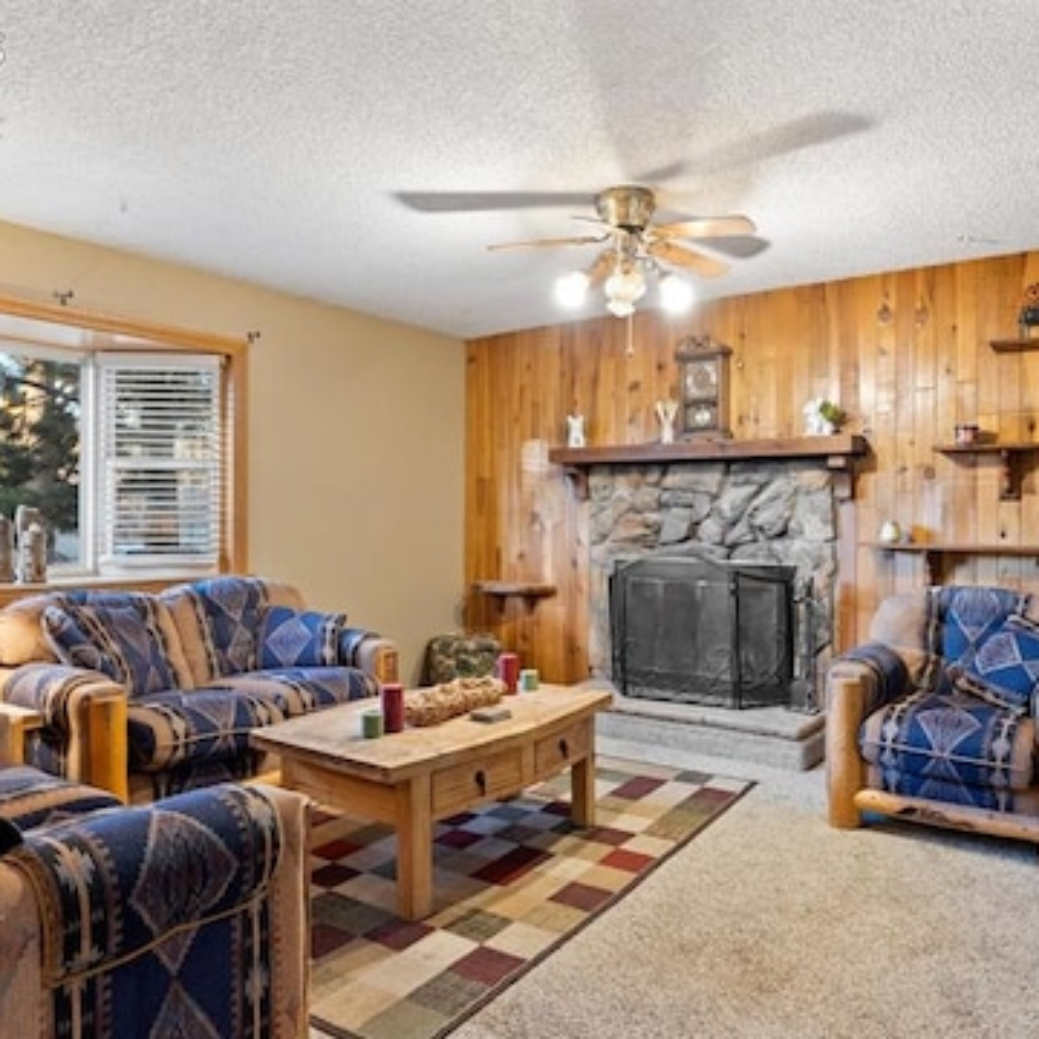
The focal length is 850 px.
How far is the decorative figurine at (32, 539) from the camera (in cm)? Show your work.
Edge pixels: (31, 505), (34, 583)
Physical size ≈ 33.8 cm
Size in pixels = √((34 − 31)² + (583 − 505)²) = 78 px
Depth = focal length × physical size ÷ size in pixels = 850 × 33.8 ÷ 78 = 368.3 cm
